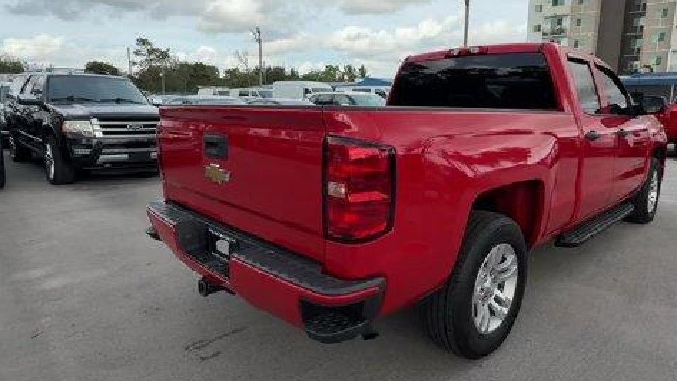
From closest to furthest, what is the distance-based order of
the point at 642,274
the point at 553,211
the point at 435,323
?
the point at 435,323, the point at 553,211, the point at 642,274

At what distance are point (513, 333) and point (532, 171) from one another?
107 centimetres

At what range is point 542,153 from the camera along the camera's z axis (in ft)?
9.41

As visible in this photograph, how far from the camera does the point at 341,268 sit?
2023 millimetres

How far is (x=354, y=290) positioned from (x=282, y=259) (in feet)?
1.46

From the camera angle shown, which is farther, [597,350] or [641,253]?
[641,253]

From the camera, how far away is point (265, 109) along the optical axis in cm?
224

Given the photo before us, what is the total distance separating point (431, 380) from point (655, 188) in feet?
15.0

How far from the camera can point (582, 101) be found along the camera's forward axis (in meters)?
3.60

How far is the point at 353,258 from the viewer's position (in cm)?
199

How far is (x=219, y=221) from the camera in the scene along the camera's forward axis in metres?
2.79

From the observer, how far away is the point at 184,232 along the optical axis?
2876mm

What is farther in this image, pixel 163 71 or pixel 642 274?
pixel 163 71

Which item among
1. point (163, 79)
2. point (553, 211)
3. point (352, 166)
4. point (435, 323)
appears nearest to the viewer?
point (352, 166)

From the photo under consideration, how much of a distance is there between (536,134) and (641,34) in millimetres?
65118

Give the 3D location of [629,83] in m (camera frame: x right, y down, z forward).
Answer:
(23.27, -8.56, 36.87)

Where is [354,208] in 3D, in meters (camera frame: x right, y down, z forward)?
(0.07, 0.07, 1.95)

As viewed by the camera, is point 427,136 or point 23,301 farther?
point 23,301

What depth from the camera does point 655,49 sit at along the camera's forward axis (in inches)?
2029

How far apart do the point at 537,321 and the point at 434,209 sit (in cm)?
160

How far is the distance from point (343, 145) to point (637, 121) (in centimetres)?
395

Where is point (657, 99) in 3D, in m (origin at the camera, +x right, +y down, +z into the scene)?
(3.03, -0.86, 4.36)

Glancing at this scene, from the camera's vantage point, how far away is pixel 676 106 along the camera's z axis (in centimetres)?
1228
